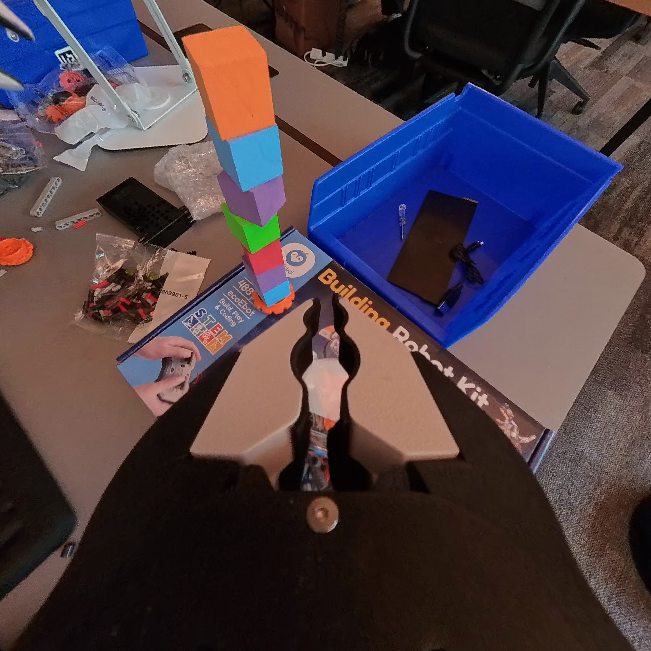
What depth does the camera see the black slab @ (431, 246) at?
about 0.375 m
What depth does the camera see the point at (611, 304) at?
about 0.353 m
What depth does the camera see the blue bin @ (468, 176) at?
about 0.423 m
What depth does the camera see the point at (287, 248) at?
about 0.301 m
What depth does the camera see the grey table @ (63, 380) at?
about 0.290 m
